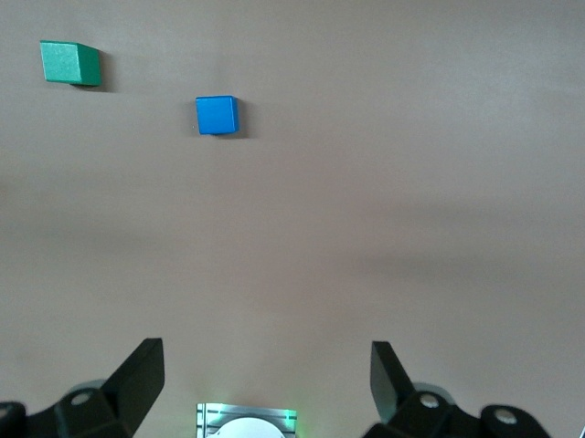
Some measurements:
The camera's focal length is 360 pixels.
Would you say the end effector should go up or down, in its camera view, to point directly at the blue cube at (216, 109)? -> Up from the camera's view.
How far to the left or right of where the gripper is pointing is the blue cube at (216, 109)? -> Roughly 0.093 m left for the blue cube at (216, 109).
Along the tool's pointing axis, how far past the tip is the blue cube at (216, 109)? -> 0.341 m more.
